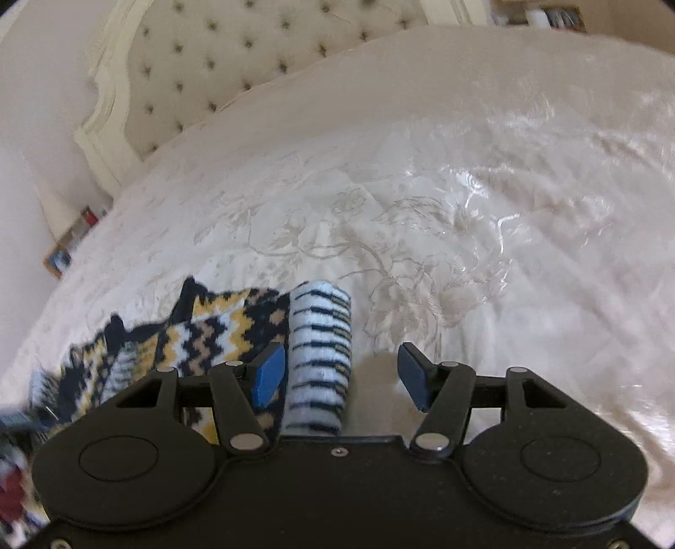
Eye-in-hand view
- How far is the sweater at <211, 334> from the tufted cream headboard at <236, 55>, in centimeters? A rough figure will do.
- about 112 cm
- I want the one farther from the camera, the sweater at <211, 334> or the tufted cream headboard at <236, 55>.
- the tufted cream headboard
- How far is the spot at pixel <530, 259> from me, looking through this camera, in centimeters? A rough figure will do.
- about 15 cm
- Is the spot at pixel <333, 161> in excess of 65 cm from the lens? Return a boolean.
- false
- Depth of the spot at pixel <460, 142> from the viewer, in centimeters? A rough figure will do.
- about 27 cm
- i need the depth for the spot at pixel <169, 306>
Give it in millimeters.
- about 294 mm
